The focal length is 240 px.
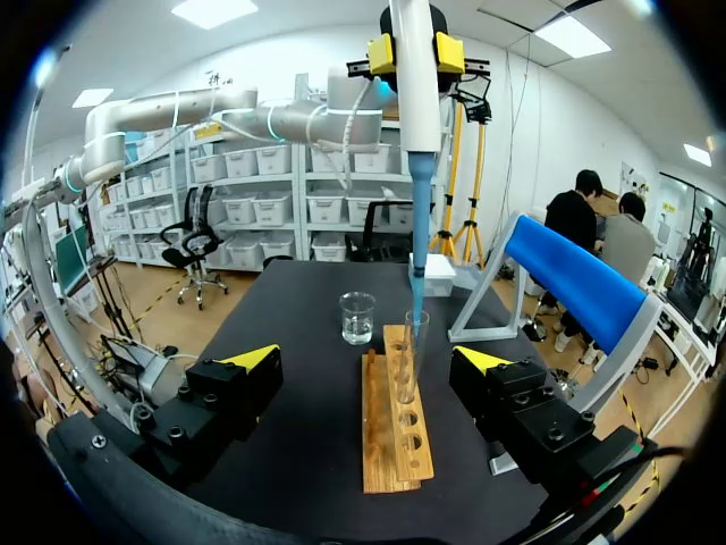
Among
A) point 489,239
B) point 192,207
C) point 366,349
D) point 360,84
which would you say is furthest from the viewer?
point 489,239

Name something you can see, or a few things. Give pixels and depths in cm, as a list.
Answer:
- test tube (405, 370): 22.0 cm
- pipette (414, 108): 11.1 cm

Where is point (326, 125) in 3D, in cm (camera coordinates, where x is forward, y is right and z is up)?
(37.4, -7.5, 25.3)

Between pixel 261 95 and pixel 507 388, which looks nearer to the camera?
pixel 507 388

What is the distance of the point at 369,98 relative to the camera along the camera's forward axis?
327 mm

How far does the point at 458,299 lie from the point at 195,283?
2243 mm

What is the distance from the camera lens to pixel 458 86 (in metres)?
1.20

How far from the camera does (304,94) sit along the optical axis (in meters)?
1.45

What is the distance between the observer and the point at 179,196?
180.5cm

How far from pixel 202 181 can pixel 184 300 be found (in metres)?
1.10

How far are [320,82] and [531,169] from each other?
2.41m

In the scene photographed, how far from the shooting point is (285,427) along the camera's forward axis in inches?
10.62

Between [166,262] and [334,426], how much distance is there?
3.03 metres

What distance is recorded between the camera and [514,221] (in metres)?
0.34

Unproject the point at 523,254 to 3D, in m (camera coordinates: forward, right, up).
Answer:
(0.306, 0.234, 0.017)

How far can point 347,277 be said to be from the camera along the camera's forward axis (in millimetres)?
678

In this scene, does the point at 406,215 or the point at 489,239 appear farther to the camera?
the point at 489,239

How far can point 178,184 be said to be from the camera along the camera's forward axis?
175.5 cm
